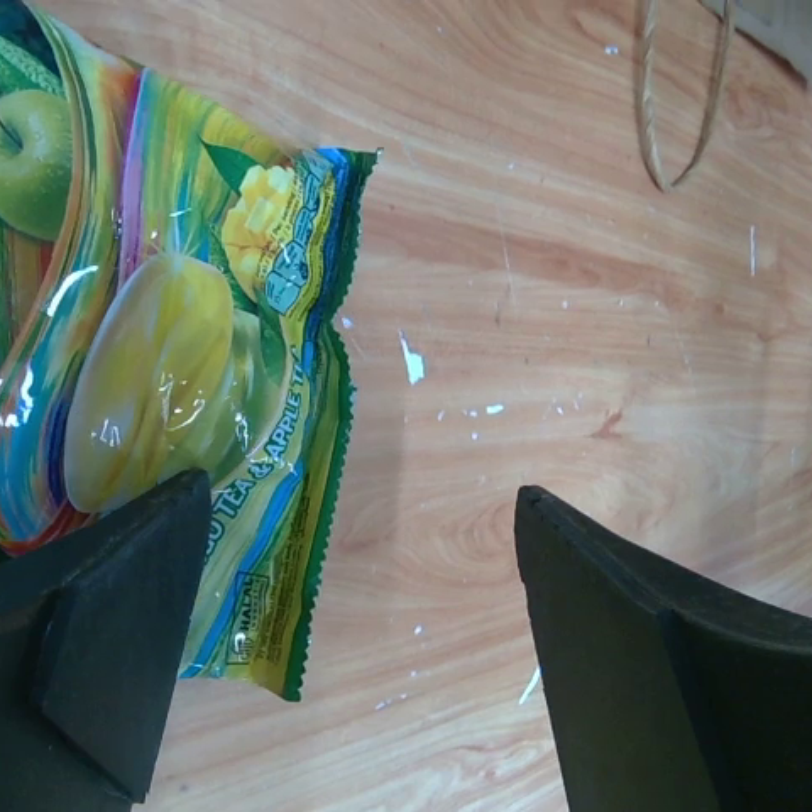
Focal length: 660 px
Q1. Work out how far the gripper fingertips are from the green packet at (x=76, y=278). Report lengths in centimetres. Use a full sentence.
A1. Distance from the claw tips to the green packet at (x=76, y=278) is estimated at 7.3 cm.

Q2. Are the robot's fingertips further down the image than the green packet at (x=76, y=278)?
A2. Yes.

